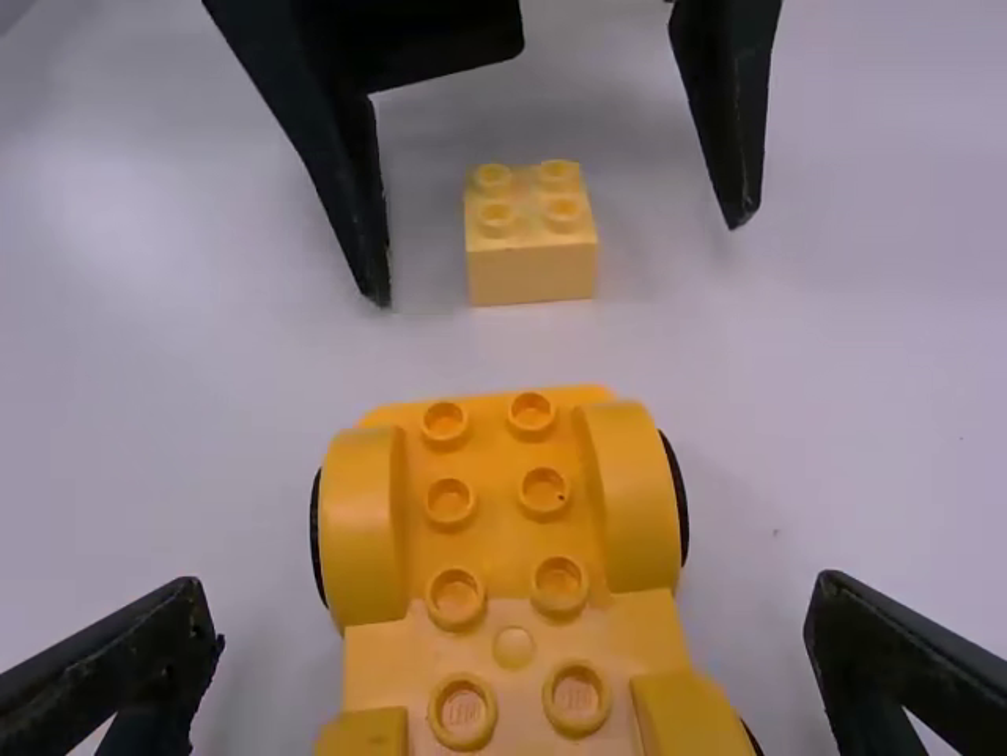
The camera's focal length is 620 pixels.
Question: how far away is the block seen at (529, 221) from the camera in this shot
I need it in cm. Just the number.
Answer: 15.2

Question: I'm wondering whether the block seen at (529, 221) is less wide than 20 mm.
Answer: no

